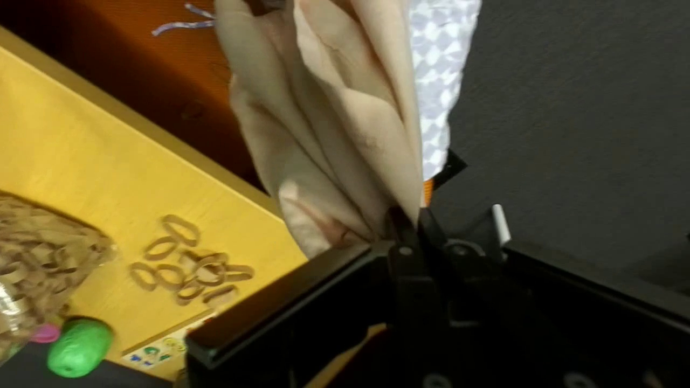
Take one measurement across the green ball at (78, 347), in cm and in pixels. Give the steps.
True size ≈ 7.2 cm
Opposite edges: (60, 336), (100, 361)
Apparent size = sqrt((100 - 60)^2 + (361 - 336)^2) = 47 px
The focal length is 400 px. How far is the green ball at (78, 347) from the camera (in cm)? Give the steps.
Distance from the camera = focal length * true size / apparent size = 400 * 7.2 / 47 = 61.3 cm
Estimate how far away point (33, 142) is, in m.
0.428
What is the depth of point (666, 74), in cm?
117.8
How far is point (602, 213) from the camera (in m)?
1.540
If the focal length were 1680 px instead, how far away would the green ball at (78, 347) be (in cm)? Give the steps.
Distance from the camera = focal length * true size / apparent size = 1680 * 7.2 / 47 = 257.4 cm
